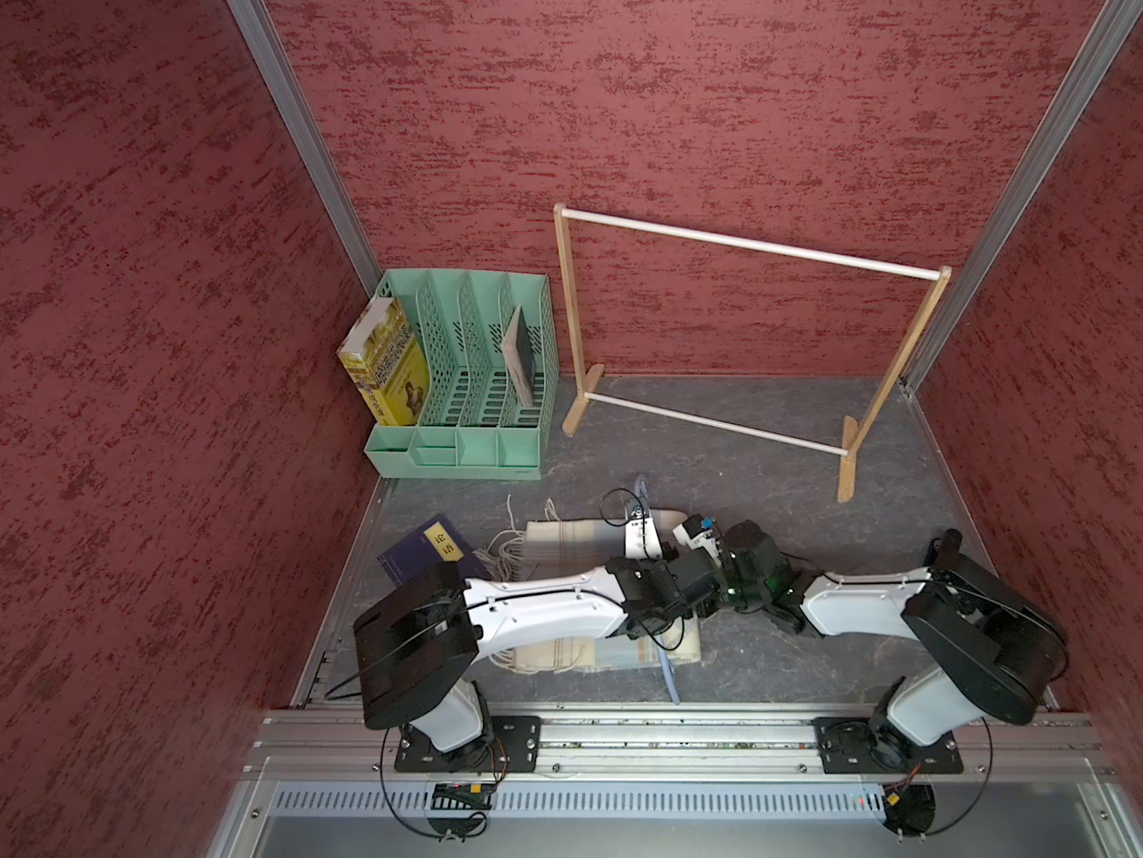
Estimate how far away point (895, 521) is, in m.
1.005
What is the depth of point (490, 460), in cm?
103.6
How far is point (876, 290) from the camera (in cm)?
109.1
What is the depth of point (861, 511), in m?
1.012
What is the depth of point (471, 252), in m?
1.021
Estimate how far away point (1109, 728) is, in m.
0.749
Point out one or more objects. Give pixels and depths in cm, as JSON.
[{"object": "wooden clothes rack", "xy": [588, 376], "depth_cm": 122.5}, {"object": "aluminium rail frame", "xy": [622, 781], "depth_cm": 74.5}, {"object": "dark thin book in organizer", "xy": [516, 348], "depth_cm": 102.8}, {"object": "green plastic file organizer", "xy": [471, 432], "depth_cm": 102.1}, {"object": "yellow book", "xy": [382, 354], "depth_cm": 95.7}]
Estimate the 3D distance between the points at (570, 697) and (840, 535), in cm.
56.4
